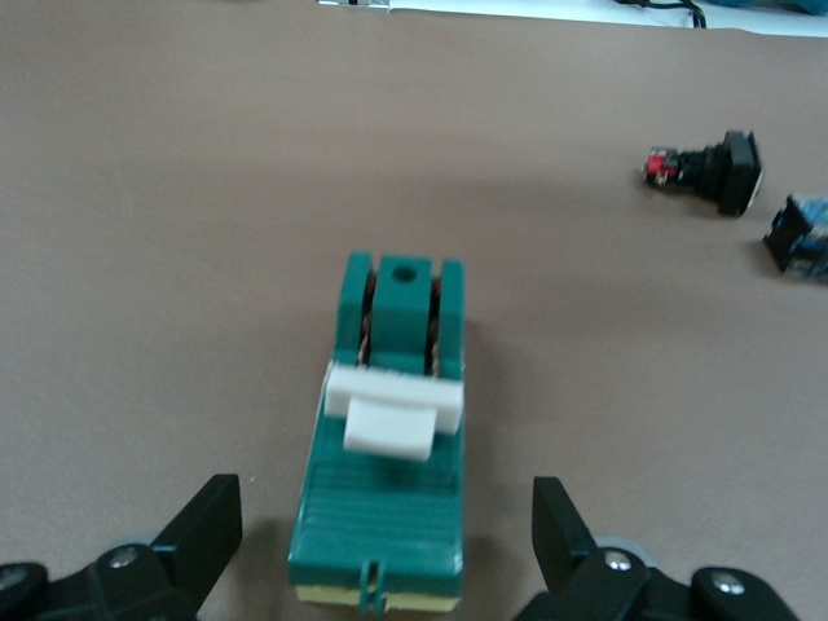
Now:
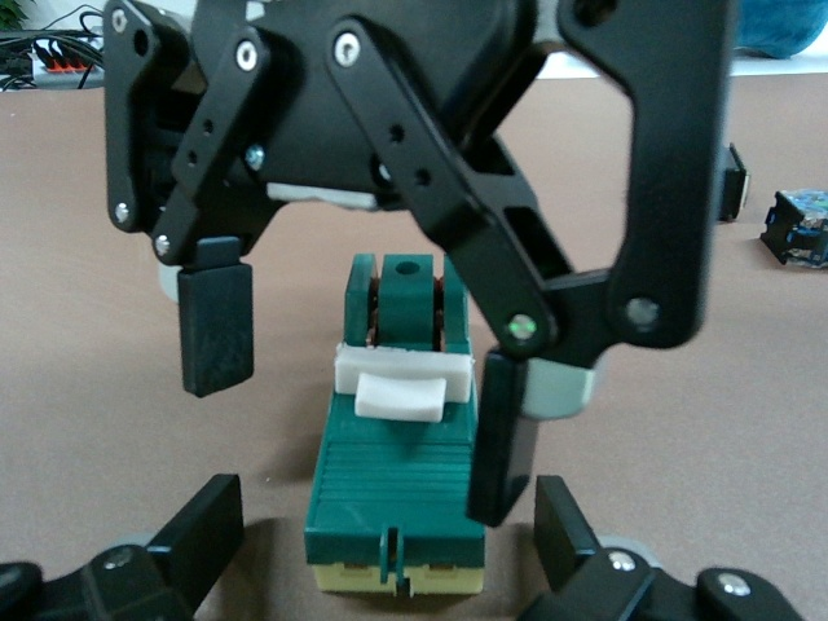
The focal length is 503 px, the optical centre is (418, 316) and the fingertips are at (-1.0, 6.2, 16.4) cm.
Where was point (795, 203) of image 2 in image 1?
[805, 211]
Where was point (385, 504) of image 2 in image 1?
[368, 536]
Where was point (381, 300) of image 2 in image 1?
[375, 310]
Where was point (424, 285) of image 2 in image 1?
[421, 297]
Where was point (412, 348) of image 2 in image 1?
[404, 370]
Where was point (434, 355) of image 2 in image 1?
[426, 382]
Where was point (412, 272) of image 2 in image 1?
[408, 279]
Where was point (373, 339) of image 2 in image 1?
[365, 354]
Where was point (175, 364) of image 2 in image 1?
[161, 342]
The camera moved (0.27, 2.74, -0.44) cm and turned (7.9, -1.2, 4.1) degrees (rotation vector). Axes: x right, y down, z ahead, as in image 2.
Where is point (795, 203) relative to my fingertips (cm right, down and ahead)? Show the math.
Match in image 1: (805, 211)
Lens distortion: small
With the camera's turn undone = (805, 211) rotated by (-7.9, 1.2, -4.1) degrees = (807, 253)
Parallax in y = 253 - 203 = 50 px
Pixels from centre = 253 - 316 = -63 px
Depth = (focal length × move down - pixels from centre × move ahead) / parallax = (503 × 2.74 - (-63) × (-0.44)) / 50 = (1378.22 - 27.72) / 50 = 1350.5 / 50 = 27.0 cm
Right of the camera ≈ 20.5 cm
Down from the camera ≈ -6.1 cm
From the fingertips = (right, down, depth) - fingertips = (20.5, -6.1, 27.0) - (-1.0, 6.2, 16.4) = (21.5, -12.3, 10.6) cm
If I closed now, would that point be between the fingertips? no
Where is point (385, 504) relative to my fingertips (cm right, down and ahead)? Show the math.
Match in image 1: (368, 536)
Lens distortion: small
With the camera's turn undone = (368, 536) rotated by (-7.9, 1.2, -4.1) degrees = (395, 627)
Parallax in y = 627 - 504 = 123 px
Pixels from centre = 627 - 316 = 311 px
Depth = (focal length × move down - pixels from centre × move ahead) / parallax = (503 × 2.74 - 311 × (-0.44)) / 123 = (1378.22 - (-136.84)) / 123 = 1515.06 / 123 = 12.3 cm
Right of the camera = (x - centre x) × depth / focal length = (385 - 418) × 12.3 / 503 = -0.8 cm
Down from the camera = (y - centre y) × depth / focal length = (504 - 316) × 12.3 / 503 = 4.6 cm
From the fingertips = (right, down, depth) - fingertips = (-0.8, 4.6, 12.3) - (-1.0, 6.2, 16.4) = (0.2, -1.6, -4.1) cm
If I closed now, would that point be between the fingertips? no
